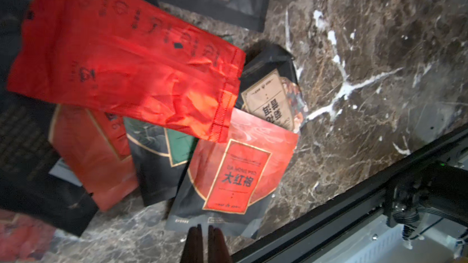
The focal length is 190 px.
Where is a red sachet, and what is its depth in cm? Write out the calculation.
Pixel: (109, 55)
Endpoints: (116, 113), (143, 1)
Size in the image = √((143 − 116)² + (113 − 1)²) = 115 px
Real size ≈ 5.0 cm
Depth = focal length × real size ÷ size in the image = 190 × 5.0 ÷ 115 = 8.3 cm
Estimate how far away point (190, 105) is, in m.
0.10
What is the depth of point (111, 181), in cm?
10.4
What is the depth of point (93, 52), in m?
0.08
